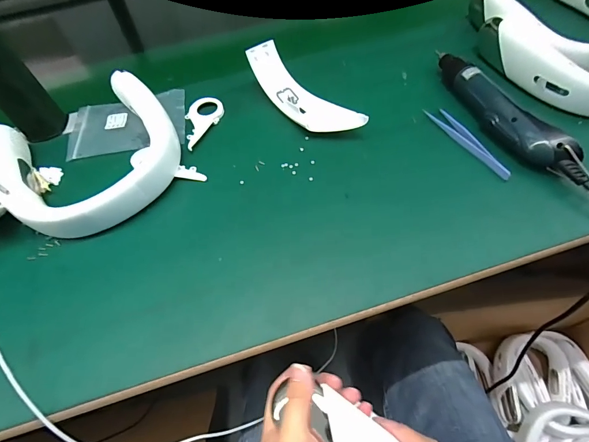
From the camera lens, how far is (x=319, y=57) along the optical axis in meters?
0.525

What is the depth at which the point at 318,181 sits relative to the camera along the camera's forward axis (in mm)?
389

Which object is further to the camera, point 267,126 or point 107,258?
point 267,126

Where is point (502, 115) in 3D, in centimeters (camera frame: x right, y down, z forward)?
(23.3, -11.8, 38.8)

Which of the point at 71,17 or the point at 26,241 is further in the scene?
the point at 71,17

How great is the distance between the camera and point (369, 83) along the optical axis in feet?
1.569

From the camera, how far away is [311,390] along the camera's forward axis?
282 millimetres

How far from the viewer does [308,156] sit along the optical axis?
0.410 meters

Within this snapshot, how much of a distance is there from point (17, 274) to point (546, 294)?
1198mm

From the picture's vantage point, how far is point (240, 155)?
0.415 meters

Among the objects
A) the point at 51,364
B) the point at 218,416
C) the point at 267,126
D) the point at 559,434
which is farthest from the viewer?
the point at 559,434

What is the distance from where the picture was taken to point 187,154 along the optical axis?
1.374 feet

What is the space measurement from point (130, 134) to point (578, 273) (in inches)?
42.47

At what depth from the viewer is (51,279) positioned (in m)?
0.358

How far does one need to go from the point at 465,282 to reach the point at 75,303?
0.372 meters

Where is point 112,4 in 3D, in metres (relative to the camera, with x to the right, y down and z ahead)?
(-0.597, -0.710, 1.139)

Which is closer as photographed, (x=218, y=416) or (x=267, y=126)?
(x=267, y=126)

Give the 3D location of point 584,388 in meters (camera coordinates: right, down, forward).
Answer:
(0.727, 0.421, 0.872)

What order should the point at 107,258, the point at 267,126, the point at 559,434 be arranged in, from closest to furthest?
the point at 107,258 → the point at 267,126 → the point at 559,434

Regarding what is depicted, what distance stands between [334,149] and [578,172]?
247mm

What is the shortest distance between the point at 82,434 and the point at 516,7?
0.887 m

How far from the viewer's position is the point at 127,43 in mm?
1246

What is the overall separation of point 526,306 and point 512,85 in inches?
32.98
